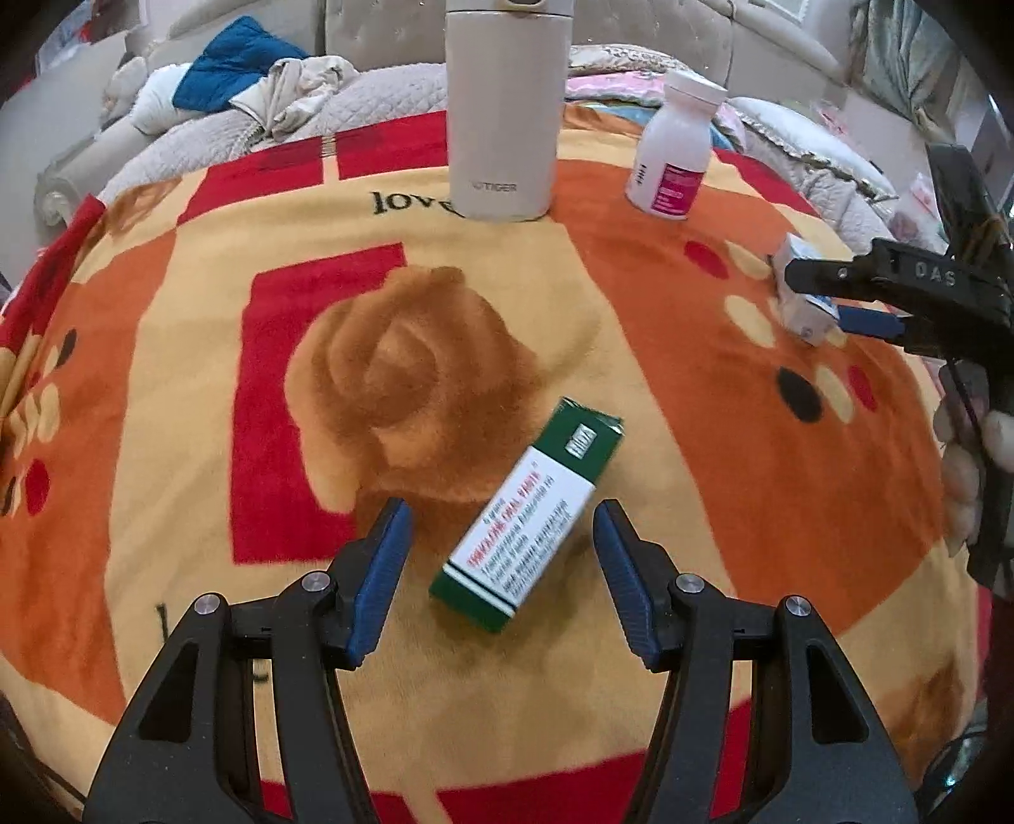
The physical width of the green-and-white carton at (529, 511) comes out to 24 mm.
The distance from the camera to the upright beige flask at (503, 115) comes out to 151 mm.
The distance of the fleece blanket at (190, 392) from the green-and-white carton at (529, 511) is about 161 mm.
